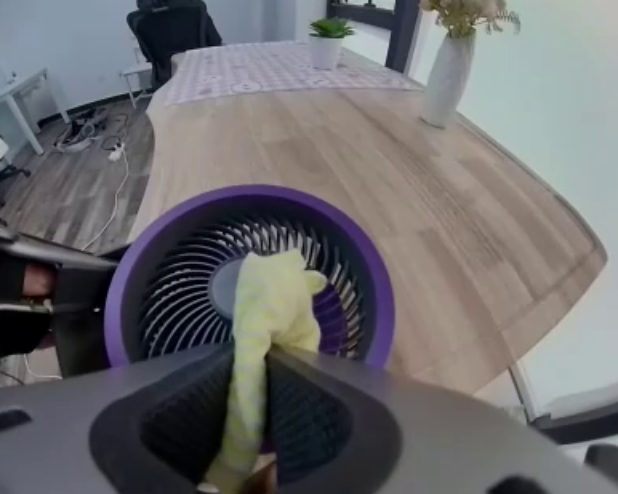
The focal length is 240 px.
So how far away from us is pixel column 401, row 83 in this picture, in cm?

62.5 cm

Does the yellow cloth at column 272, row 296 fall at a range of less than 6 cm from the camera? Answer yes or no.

No

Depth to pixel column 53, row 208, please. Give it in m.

1.095 m

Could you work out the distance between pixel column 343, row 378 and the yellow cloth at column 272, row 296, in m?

0.046 m

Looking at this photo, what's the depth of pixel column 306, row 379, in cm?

8.0 cm

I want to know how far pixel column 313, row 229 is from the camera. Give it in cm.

16.3 cm

